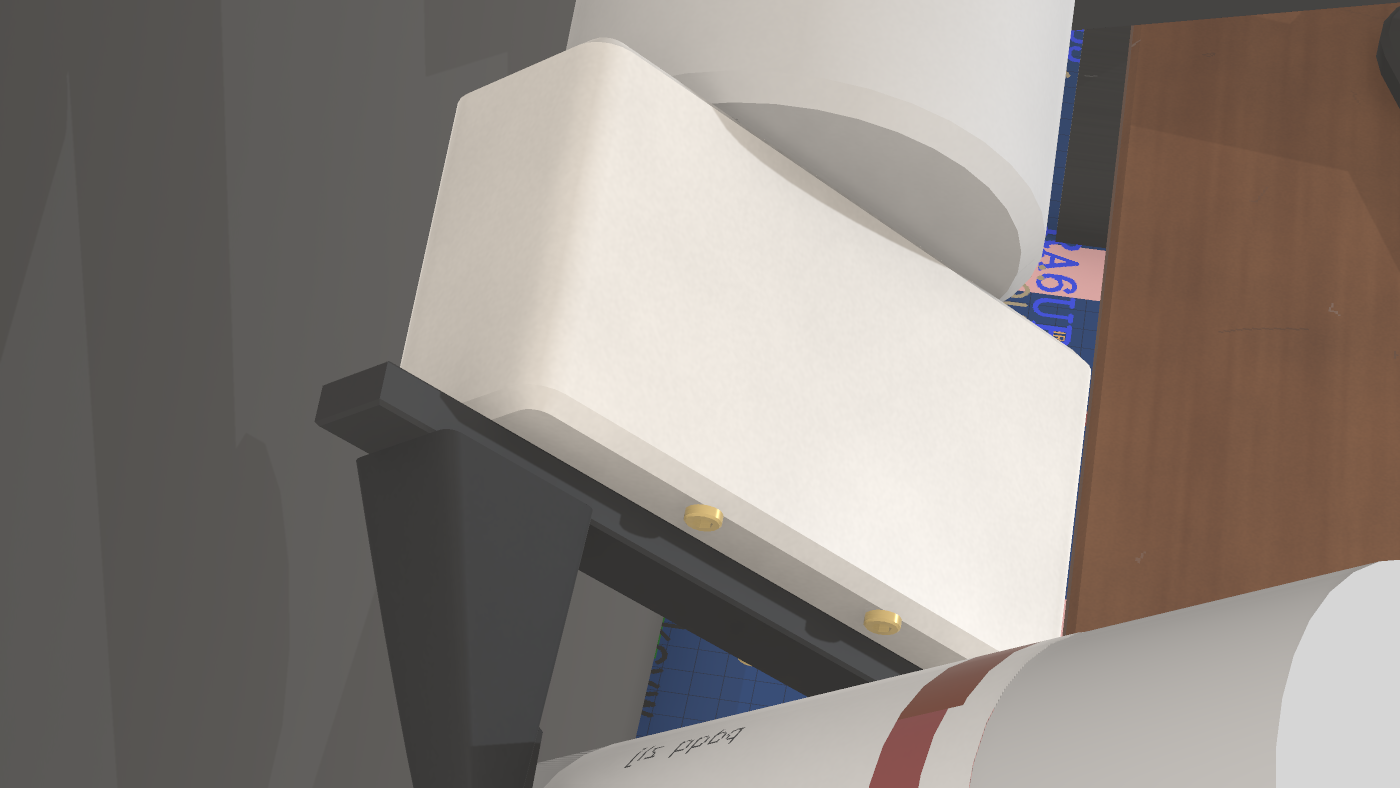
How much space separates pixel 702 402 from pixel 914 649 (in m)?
0.052

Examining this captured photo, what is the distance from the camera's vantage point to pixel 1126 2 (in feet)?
2.700

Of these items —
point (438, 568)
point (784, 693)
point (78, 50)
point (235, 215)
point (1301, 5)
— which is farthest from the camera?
point (784, 693)

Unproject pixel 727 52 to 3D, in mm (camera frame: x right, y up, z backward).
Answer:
(4, 45, -461)

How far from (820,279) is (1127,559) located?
35.1 cm

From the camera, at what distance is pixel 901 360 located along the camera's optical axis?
1.554 ft

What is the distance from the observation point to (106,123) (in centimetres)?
57.0

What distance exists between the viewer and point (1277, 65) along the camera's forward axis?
943mm

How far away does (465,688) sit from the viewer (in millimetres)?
417

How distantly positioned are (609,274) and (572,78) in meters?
0.028

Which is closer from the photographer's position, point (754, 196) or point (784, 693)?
point (754, 196)

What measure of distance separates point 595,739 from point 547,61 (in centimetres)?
99.0

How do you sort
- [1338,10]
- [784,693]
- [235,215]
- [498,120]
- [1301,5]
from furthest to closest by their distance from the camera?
[784,693] → [1338,10] → [1301,5] → [235,215] → [498,120]

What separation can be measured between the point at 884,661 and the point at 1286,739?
13.2 centimetres

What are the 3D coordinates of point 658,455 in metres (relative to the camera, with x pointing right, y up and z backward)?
(-0.005, -0.008, -0.437)

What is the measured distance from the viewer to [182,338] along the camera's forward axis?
0.640m

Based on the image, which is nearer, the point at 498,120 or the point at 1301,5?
the point at 498,120

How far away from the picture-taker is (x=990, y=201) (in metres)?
0.473

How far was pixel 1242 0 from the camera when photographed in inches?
32.65

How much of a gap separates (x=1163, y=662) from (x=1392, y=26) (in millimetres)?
608

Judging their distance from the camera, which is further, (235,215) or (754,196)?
(235,215)

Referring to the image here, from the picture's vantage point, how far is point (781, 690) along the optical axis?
1.619 meters

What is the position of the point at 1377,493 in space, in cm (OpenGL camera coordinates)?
(15.8, -2.3, -82.2)
